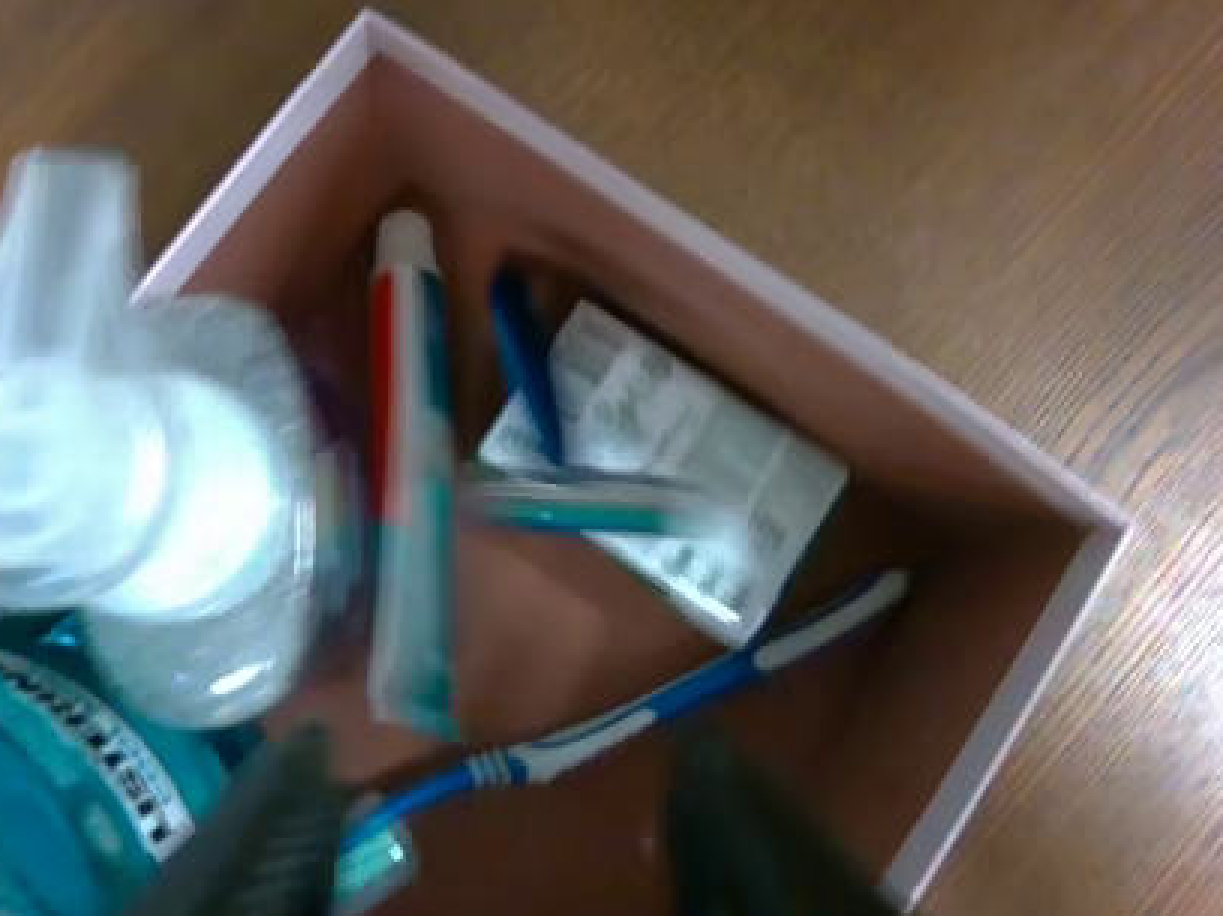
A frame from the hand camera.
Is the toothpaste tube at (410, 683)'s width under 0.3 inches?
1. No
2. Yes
1.
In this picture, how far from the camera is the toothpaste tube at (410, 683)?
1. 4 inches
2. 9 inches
2.
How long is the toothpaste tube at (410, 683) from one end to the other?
6 inches
